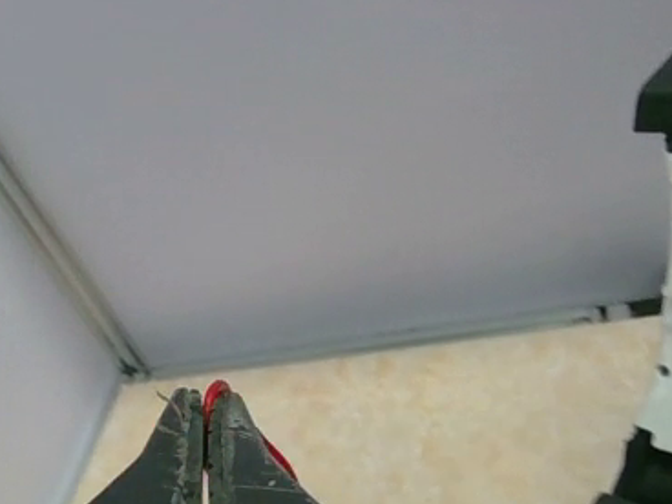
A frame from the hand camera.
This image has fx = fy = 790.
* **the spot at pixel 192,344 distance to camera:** 44.3 inches
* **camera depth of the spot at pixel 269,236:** 38.7 inches
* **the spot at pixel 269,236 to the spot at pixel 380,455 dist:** 11.9 inches
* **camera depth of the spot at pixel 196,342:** 44.2 inches
